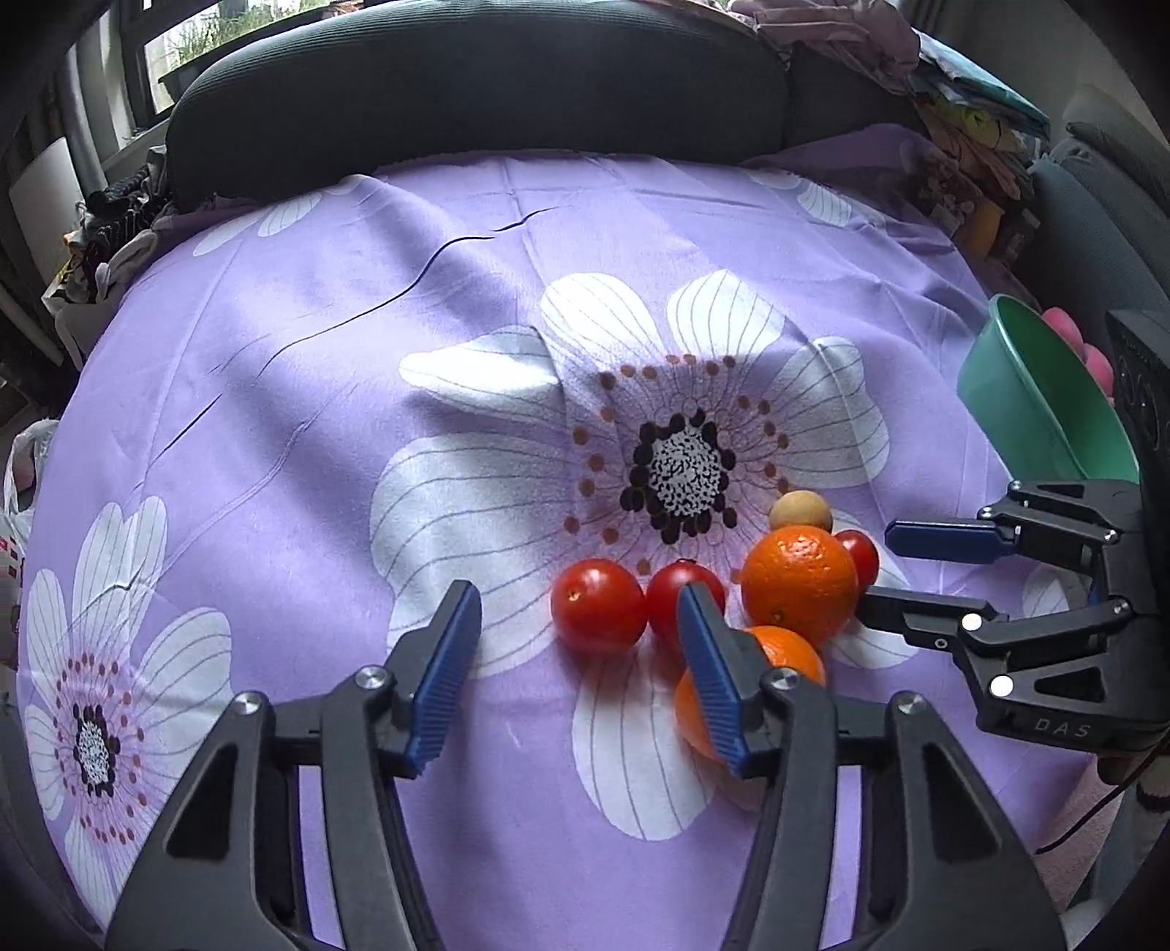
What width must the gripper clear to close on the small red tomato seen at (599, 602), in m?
0.029 metres
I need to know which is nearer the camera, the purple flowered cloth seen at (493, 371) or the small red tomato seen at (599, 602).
The small red tomato
